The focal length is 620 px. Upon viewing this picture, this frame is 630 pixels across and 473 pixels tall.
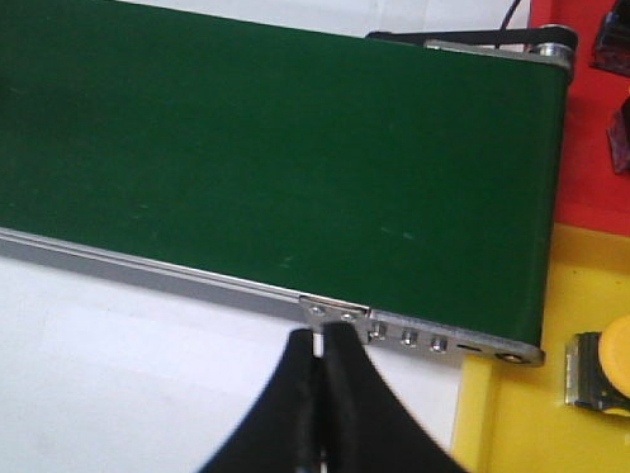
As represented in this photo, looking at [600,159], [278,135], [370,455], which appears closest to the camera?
[370,455]

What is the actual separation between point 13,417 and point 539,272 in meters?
0.30

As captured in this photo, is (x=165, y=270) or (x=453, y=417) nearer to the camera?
(x=165, y=270)

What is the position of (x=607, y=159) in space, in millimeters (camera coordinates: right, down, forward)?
(178, -47, 374)

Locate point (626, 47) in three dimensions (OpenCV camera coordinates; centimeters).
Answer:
(18.6, -11.3, 36.5)

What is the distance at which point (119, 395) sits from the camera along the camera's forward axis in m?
0.36

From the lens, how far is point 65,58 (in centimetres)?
35.7

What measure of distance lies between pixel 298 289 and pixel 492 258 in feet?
0.30

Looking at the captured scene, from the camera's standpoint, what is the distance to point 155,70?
1.141ft

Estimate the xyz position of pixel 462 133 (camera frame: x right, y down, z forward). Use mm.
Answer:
(75, -53, 314)

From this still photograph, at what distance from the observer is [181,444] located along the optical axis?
1.138 feet

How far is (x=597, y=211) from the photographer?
1.081 ft

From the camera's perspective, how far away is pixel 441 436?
0.33 m

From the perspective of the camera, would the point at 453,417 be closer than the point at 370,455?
No

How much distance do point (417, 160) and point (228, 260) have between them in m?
0.11

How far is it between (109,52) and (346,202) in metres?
0.17

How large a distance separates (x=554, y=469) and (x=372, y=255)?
144 millimetres

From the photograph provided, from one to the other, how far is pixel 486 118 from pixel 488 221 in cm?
5.7

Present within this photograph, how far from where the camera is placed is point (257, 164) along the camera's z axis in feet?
1.05

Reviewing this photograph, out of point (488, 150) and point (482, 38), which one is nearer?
point (488, 150)

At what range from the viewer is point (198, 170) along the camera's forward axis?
323 mm

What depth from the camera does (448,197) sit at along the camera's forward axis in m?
0.30

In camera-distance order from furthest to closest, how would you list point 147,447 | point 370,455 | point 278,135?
point 147,447, point 278,135, point 370,455
